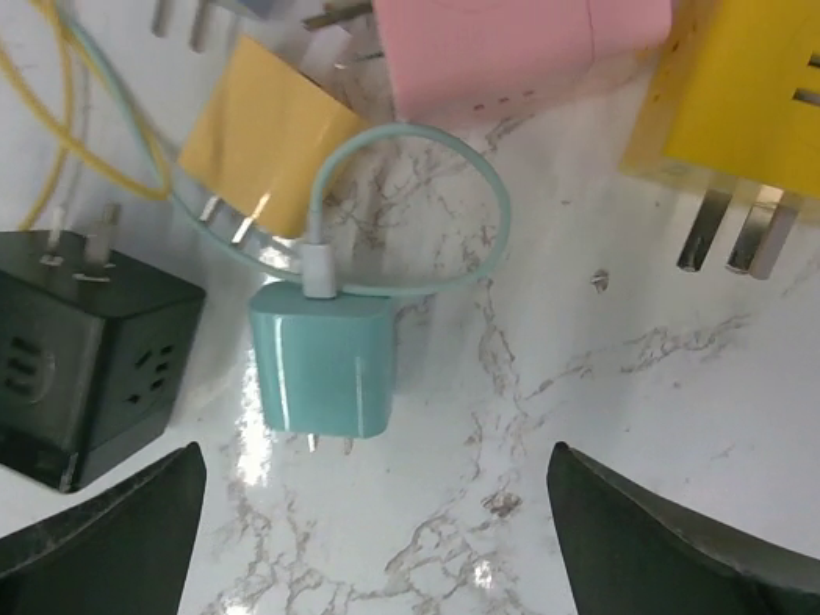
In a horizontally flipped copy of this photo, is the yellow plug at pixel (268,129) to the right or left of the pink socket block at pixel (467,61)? right
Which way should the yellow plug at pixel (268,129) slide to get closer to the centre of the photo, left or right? right
